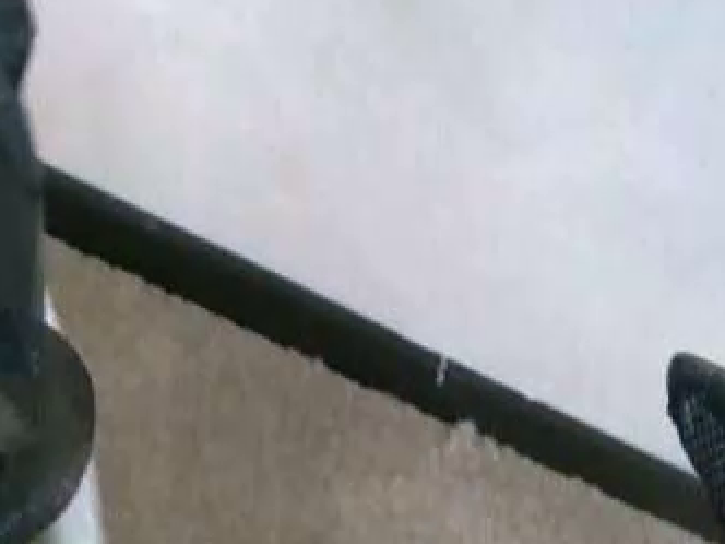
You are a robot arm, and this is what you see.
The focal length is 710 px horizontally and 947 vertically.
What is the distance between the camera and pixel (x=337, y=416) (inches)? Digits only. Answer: 22.0
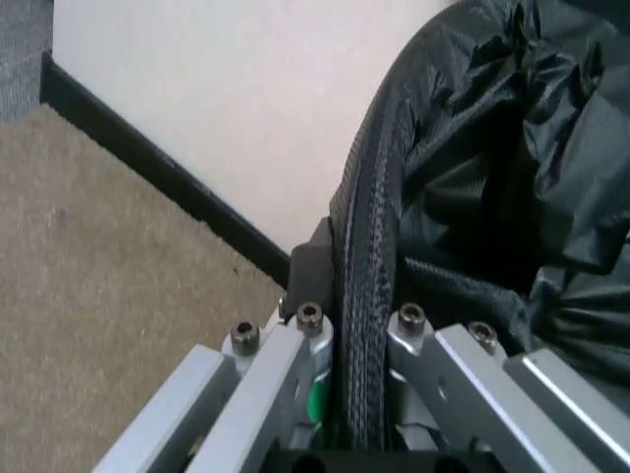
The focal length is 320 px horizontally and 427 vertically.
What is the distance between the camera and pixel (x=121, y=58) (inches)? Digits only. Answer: 17.0
